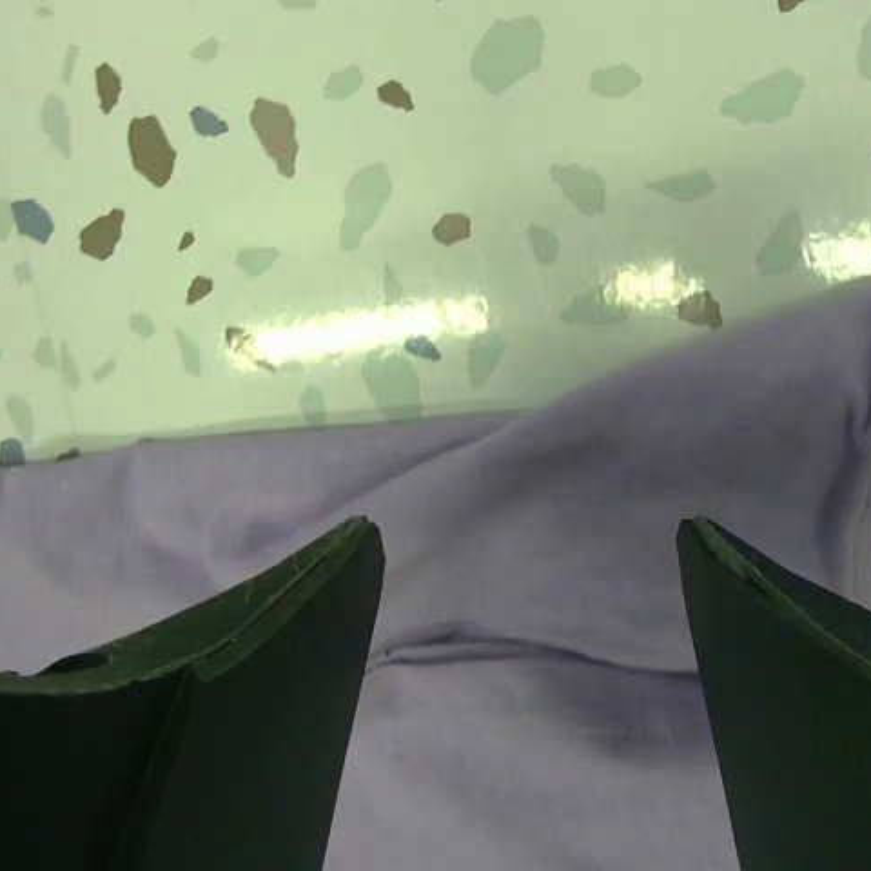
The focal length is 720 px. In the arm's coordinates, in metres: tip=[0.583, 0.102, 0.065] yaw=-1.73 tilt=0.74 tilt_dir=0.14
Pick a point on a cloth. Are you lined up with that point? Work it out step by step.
Cloth: at (839, 427)
Where the gripper would land, going straight down: (566, 491)
Error right in the picture ≈ 0.064 m
Error up in the picture ≈ 0.020 m
Picture right, in the arm's axes = (cos(yaw), sin(yaw)) = (cos(-1.73), sin(-1.73)) = (-0.159, -0.987)
Picture up, in the arm's axes = (-sin(yaw), cos(yaw)) = (0.987, -0.159)
Move = error right · picture right + error up · picture up = 0.064 · (-0.159, -0.987) + 0.020 · (0.987, -0.159) = (0.010, -0.066) m
New position = tip + move = (0.583, 0.102) + (0.010, -0.066) = (0.593, 0.036) m
Distance to move = √(0.010² + (-0.066)²) = 0.067 m
Lined up (within 0.02 m)? 0.067 ≥ 0.02, so no
